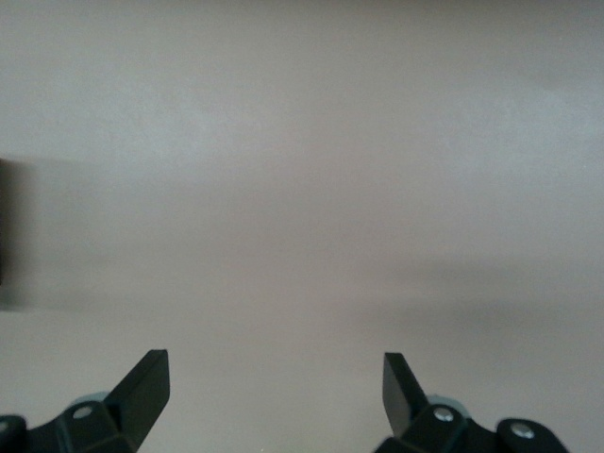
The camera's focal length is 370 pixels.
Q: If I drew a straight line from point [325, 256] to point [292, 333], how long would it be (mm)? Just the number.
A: 142
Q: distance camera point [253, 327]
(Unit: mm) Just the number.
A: 606
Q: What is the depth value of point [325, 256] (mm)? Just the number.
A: 586
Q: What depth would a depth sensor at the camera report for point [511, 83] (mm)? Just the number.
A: 541
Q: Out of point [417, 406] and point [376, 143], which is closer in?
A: point [417, 406]
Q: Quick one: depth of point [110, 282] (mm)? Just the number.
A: 605
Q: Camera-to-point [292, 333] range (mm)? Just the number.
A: 605
